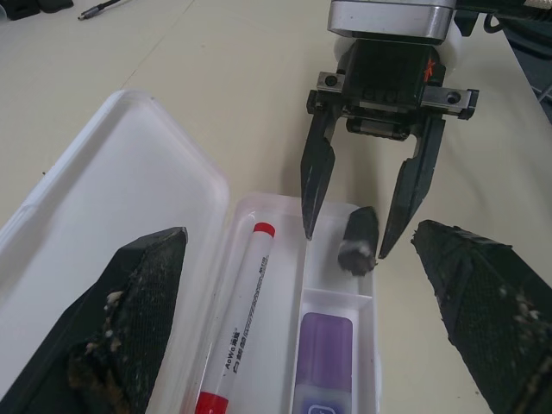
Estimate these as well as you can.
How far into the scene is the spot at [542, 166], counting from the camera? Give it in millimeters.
264 millimeters
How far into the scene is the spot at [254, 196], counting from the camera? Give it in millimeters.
238 millimeters
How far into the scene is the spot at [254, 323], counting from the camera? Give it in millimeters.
187 millimeters
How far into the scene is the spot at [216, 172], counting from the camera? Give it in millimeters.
196 millimeters
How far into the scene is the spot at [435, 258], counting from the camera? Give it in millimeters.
92 millimeters
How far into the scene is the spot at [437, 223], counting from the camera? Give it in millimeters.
96 millimeters
